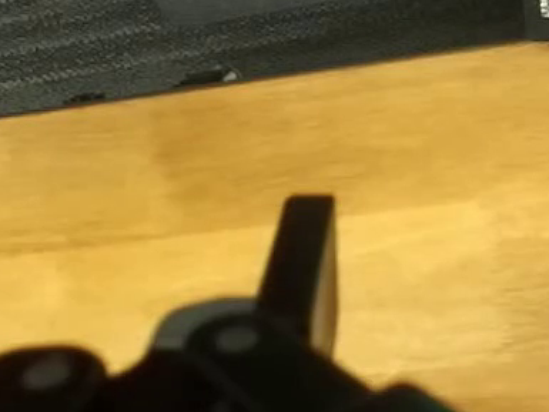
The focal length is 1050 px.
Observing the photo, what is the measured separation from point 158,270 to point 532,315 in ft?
0.588

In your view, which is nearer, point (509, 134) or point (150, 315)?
point (509, 134)

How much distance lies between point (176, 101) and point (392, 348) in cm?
15.3

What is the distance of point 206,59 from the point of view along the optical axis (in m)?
1.386

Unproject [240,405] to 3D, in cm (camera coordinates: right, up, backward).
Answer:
(-0.3, -2.0, -10.8)

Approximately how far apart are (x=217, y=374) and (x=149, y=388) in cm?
1.0

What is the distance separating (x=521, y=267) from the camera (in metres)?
0.462

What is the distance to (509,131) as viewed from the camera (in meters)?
0.449

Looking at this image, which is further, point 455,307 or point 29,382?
point 455,307

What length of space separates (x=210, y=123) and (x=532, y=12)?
6.37 inches

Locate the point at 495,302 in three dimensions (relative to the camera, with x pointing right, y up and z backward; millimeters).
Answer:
(100, -44, -470)

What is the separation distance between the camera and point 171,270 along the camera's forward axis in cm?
51.7

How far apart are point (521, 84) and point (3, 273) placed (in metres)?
0.273

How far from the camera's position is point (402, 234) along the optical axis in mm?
476

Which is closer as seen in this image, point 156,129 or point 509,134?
point 509,134

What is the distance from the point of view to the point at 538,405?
476 mm

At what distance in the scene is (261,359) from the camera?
11.3 centimetres

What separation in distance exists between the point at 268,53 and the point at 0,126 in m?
0.849

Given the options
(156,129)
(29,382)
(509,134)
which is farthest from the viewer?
(156,129)

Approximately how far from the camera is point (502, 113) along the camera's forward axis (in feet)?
1.470

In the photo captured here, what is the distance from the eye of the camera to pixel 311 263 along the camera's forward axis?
13.5 centimetres

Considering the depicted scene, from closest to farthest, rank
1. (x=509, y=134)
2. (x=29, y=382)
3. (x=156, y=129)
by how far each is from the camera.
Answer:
1. (x=29, y=382)
2. (x=509, y=134)
3. (x=156, y=129)

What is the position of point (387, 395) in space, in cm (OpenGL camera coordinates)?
(1.1, -1.8, -9.8)
